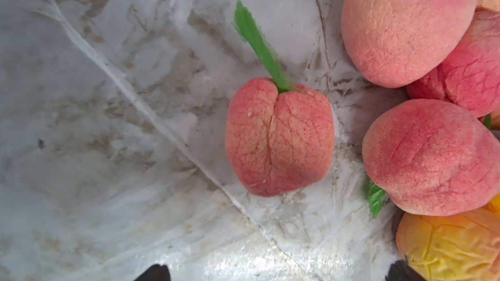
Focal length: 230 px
The real width of the peach at pixel [280, 132] is roughly 2.2 inches.
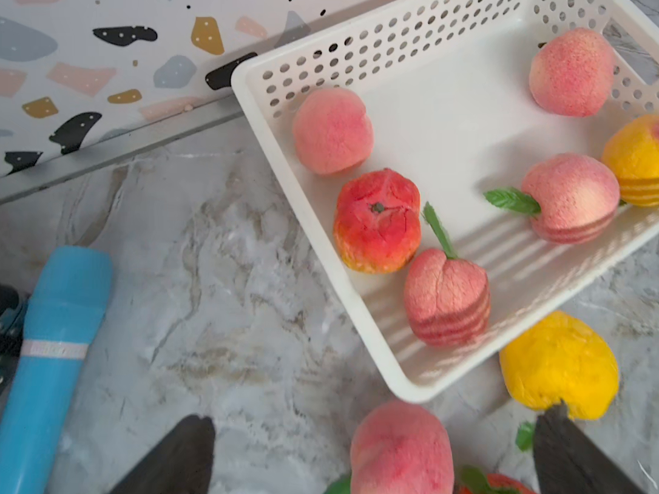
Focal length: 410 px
The real width of the speckled pink peach at pixel [572, 67] is roughly 2.7 inches.
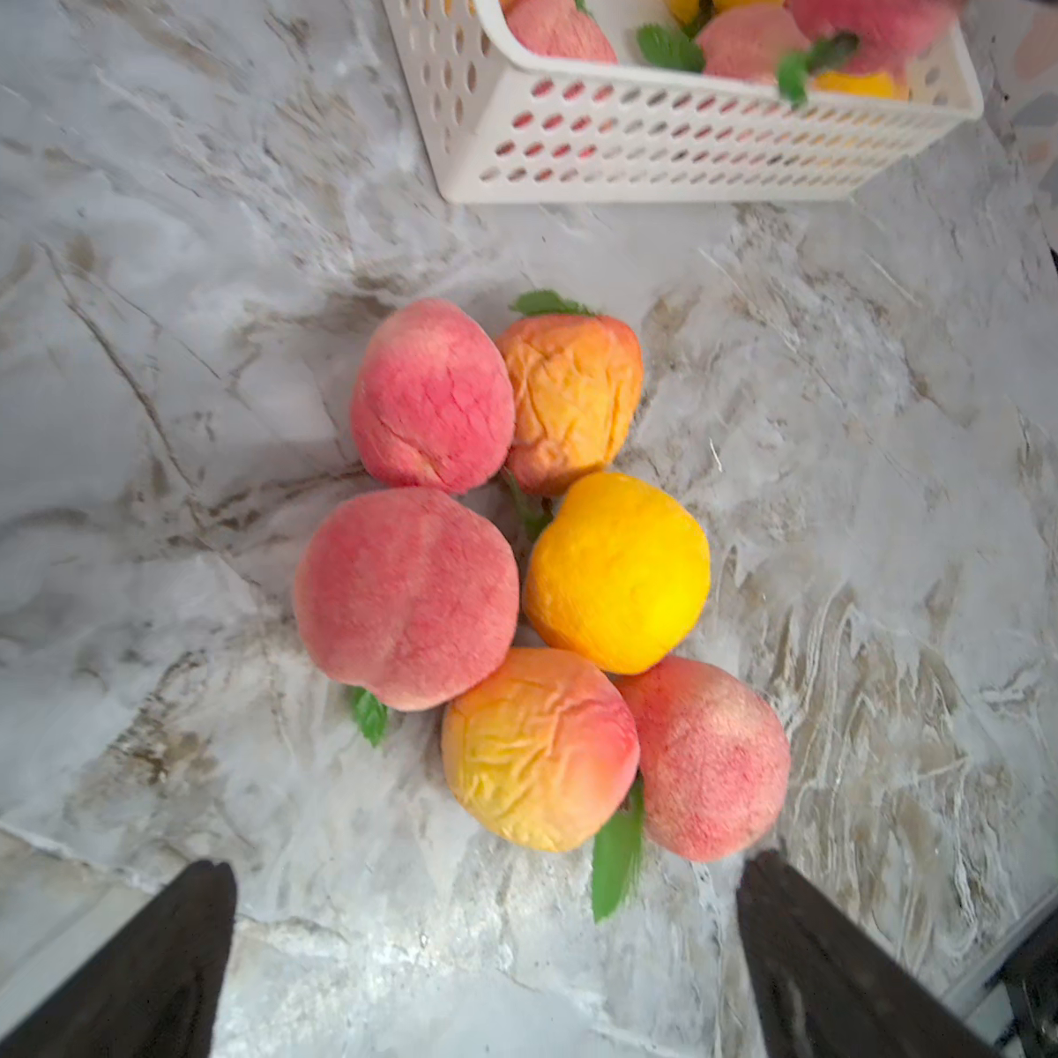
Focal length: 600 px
The real width of the round pink-blushed peach at pixel [405, 592] is roughly 2.7 inches.
